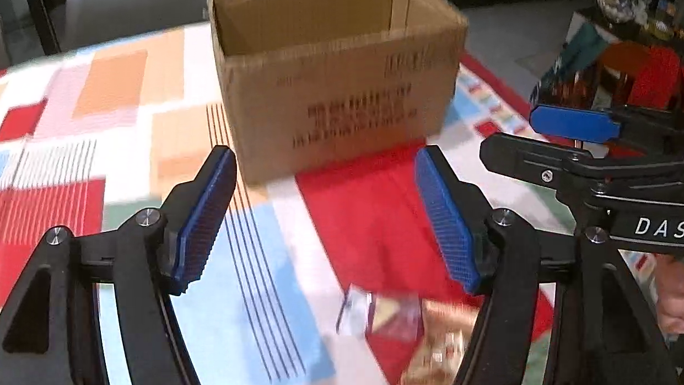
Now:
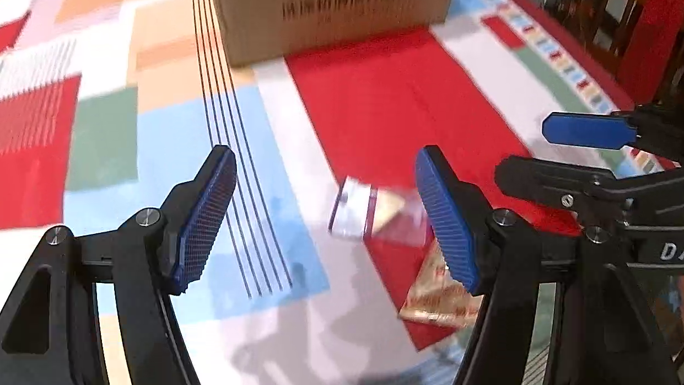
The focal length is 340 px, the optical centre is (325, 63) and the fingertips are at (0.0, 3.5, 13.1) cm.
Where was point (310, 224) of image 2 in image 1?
[320, 324]
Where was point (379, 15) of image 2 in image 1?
[379, 137]
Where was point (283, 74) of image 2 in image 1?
[293, 192]
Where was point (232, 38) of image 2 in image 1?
[248, 163]
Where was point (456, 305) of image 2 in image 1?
out of view
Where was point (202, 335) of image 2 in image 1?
out of view
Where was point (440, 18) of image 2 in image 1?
[435, 129]
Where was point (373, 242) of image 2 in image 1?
[373, 338]
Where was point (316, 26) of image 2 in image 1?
[322, 150]
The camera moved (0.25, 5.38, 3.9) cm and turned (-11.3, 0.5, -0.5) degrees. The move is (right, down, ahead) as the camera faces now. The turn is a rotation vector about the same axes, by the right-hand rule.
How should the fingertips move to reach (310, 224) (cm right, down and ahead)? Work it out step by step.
Match in image 1: (320, 324)
Lens distortion: too large to triangulate
Depth by eye ≈ 20.4 cm
Right of the camera ≈ -1.0 cm
Down from the camera ≈ 10.4 cm
From the fingertips = (right, down, depth) - fingertips = (-1.0, 10.4, 20.4) - (0.0, 3.5, 13.1) = (-1.0, 6.9, 7.3) cm
Would the fingertips close on that exact spot? no
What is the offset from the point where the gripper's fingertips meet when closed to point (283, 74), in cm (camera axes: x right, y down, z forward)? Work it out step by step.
Match in image 1: (293, 192)
Lens distortion: too large to triangulate
Depth by eye ≈ 30.2 cm
Right of the camera = (x - centre x) * depth / focal length = (283 - 325) * 30.2 / 340 = -3.7 cm
Down from the camera = (y - centre y) * depth / focal length = (74 - 63) * 30.2 / 340 = 1.0 cm
From the fingertips = (right, down, depth) - fingertips = (-3.7, 1.0, 30.2) - (0.0, 3.5, 13.1) = (-3.7, -2.5, 17.1) cm
Would the fingertips close on that exact spot? no
